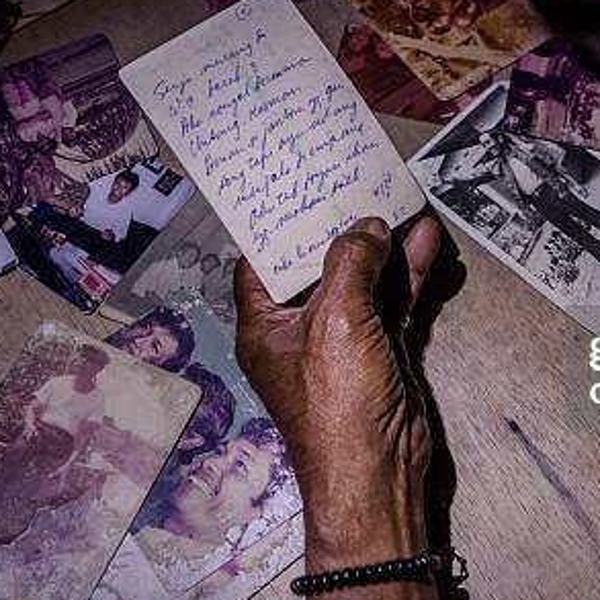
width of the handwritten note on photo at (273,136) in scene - 8.0 centimeters
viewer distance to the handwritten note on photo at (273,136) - 57.4 centimeters
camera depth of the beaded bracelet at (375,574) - 52.0 centimeters
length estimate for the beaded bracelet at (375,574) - 6.9 centimeters
